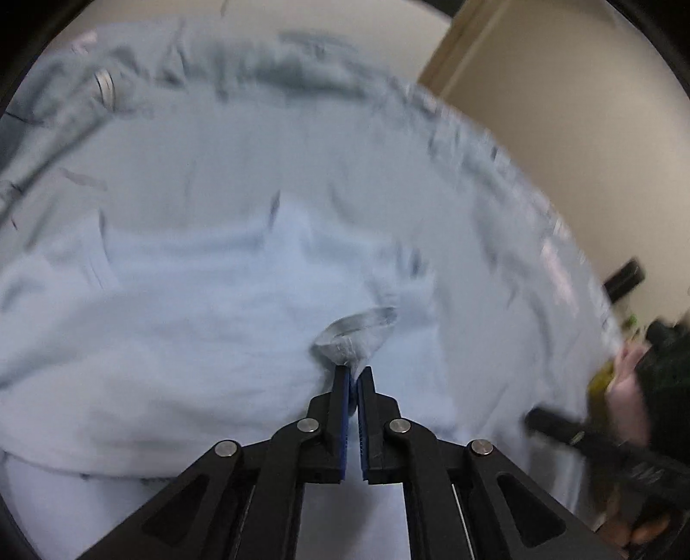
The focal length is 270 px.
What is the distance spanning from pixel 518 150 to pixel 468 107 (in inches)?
25.74

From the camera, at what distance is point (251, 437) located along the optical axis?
0.110m

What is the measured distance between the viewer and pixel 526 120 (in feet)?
3.958

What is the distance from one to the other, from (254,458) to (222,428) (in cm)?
5.3

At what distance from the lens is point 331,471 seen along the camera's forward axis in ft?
0.217

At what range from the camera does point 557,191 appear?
3.791ft

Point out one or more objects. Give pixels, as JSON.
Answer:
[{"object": "pale blue garment", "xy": [194, 328]}]

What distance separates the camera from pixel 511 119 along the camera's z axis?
1308 millimetres

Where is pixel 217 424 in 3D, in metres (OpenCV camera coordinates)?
(-0.063, 0.061, 0.107)

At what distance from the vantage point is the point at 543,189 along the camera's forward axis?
1.252 m

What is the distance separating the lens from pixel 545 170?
1195 millimetres

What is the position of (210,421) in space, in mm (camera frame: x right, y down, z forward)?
(-67, 59, 106)

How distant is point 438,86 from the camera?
1559mm

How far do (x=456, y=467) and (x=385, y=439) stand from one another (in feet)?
0.085
